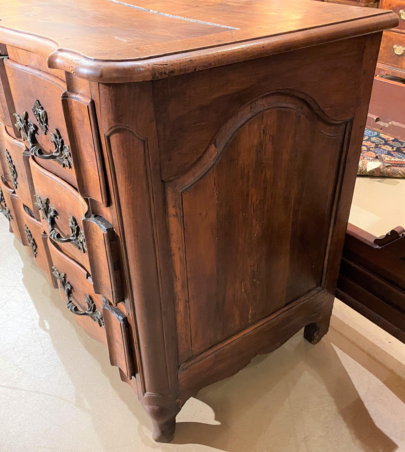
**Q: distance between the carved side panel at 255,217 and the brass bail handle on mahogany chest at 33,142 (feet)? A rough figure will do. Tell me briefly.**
Around 2 feet.

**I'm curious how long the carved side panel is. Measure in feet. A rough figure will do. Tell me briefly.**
It's about 2 feet long.

